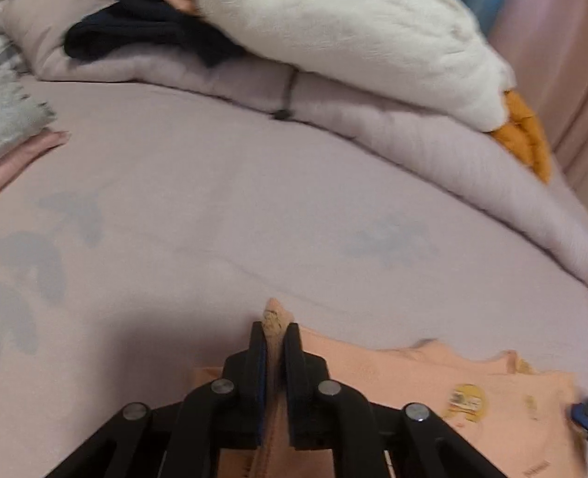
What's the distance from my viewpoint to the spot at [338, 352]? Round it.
approximately 14 cm
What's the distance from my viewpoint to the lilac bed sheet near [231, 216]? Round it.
approximately 19 cm
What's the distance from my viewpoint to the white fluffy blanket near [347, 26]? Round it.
approximately 19 cm
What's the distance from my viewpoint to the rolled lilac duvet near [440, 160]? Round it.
approximately 28 cm
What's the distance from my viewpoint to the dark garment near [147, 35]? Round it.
approximately 24 cm
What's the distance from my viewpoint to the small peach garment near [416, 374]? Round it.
approximately 14 cm
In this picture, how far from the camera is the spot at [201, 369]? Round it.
approximately 12 cm
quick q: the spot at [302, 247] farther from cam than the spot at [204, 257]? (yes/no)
yes
